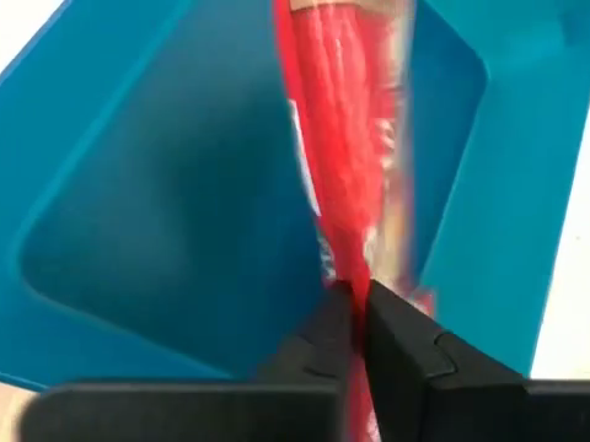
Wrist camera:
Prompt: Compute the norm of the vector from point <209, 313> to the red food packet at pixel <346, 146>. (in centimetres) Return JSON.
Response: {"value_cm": 10.4}

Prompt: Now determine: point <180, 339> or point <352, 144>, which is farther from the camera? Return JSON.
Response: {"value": "point <180, 339>"}

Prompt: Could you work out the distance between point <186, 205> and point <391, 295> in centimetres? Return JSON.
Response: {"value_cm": 9.9}

